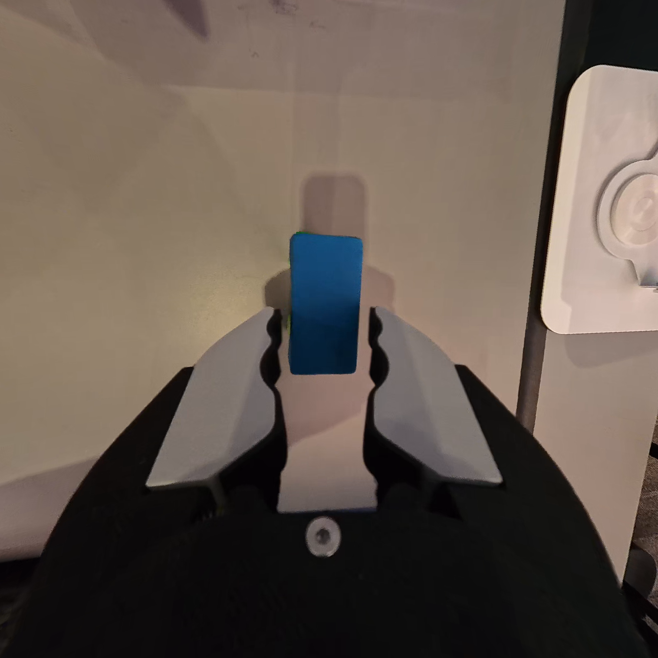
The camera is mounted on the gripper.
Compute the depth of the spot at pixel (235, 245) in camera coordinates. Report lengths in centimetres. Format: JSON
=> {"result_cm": 23.1}
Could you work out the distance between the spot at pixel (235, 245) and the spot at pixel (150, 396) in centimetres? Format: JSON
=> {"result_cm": 13.9}
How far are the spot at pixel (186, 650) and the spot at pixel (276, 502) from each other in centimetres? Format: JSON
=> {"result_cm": 26.4}
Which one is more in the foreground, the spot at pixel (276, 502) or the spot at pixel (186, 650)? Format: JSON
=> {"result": "spot at pixel (186, 650)"}
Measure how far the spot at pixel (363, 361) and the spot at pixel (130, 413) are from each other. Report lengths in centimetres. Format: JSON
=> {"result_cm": 19.6}
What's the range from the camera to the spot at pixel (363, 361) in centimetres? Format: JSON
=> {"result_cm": 26.6}
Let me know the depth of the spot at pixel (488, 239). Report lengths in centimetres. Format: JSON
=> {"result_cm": 26.4}
